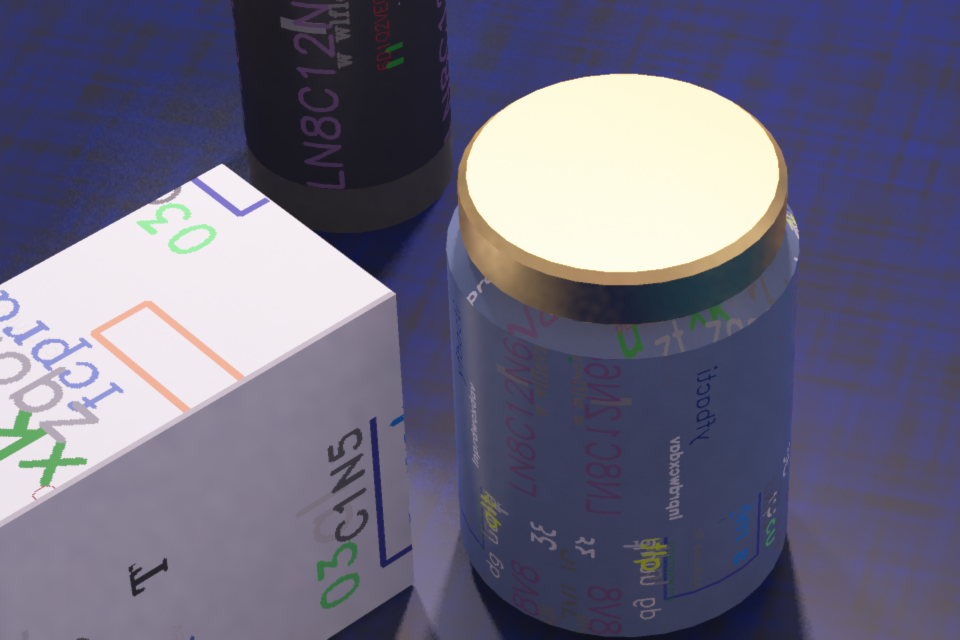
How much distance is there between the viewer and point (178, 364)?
27.15 inches

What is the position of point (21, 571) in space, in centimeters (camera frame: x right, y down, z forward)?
(-9.4, 5.2, 66.7)

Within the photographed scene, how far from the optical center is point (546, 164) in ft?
2.309

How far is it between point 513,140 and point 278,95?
142 millimetres

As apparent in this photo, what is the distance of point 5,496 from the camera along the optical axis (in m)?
0.661

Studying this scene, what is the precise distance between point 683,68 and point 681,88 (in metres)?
0.190

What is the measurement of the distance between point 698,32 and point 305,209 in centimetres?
13.6

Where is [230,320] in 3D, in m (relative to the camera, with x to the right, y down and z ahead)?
(-0.054, 0.000, 0.699)

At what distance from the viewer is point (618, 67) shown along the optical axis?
35.93 inches

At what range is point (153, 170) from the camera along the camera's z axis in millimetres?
885

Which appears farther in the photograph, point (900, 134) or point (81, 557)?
point (900, 134)

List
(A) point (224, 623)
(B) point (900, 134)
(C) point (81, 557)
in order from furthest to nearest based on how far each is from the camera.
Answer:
1. (B) point (900, 134)
2. (A) point (224, 623)
3. (C) point (81, 557)

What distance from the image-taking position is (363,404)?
717 millimetres

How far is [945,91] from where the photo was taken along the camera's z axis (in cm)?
90.0

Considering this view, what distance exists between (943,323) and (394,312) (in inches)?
7.16

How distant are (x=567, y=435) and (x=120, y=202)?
0.214 m

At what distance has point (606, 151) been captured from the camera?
2.318 ft

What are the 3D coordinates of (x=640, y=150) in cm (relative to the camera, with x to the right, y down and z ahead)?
(3.5, -3.7, 70.7)

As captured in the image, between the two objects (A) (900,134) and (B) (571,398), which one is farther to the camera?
(A) (900,134)

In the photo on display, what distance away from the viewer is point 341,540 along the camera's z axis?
73.7cm

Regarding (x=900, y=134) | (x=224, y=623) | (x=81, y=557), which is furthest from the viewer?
(x=900, y=134)

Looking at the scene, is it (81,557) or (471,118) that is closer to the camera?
(81,557)

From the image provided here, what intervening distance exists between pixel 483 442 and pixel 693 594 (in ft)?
0.198
